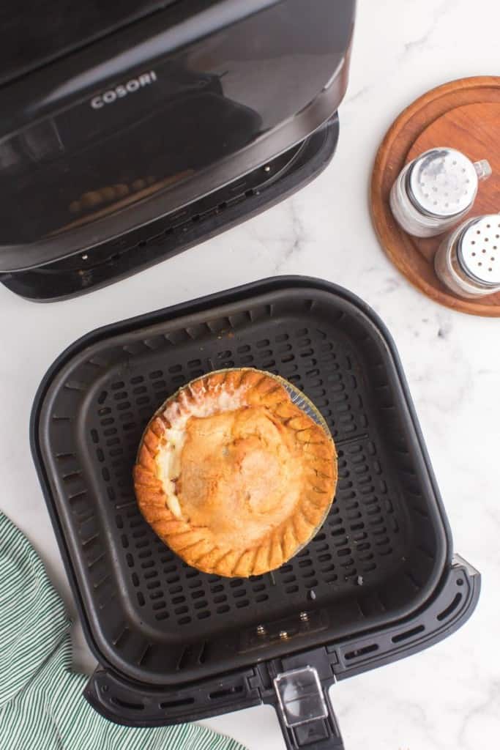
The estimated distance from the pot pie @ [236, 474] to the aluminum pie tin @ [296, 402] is 65mm.
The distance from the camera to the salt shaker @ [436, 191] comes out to 544mm.
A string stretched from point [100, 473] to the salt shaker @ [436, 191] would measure 286mm.
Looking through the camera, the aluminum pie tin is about 571mm away.
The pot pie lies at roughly 547mm from the camera.
